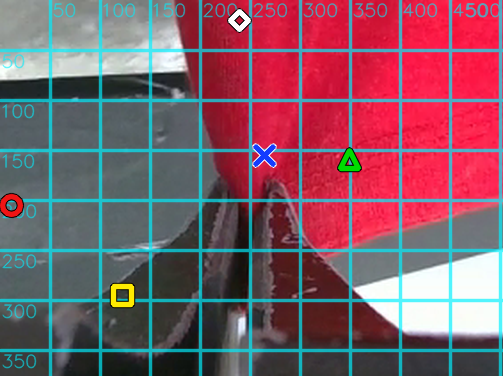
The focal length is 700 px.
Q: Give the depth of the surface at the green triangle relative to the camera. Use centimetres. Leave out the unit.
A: 16.2
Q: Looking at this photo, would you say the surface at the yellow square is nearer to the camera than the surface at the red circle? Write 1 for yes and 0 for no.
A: 1
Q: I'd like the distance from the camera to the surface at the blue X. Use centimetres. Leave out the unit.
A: 14.9
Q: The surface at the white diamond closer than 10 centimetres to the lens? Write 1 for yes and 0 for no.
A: 0
